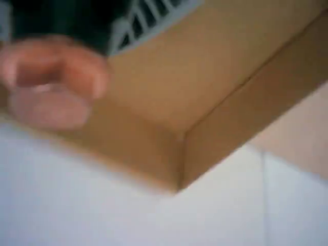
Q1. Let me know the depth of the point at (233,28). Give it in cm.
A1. 19.2 centimetres

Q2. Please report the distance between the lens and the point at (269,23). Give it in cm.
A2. 19.0 centimetres

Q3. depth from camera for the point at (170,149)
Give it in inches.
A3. 10.4 inches

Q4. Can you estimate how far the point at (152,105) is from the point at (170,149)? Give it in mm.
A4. 55 millimetres

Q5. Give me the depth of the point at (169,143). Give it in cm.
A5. 26.8 centimetres

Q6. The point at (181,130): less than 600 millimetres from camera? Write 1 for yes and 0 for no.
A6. 1

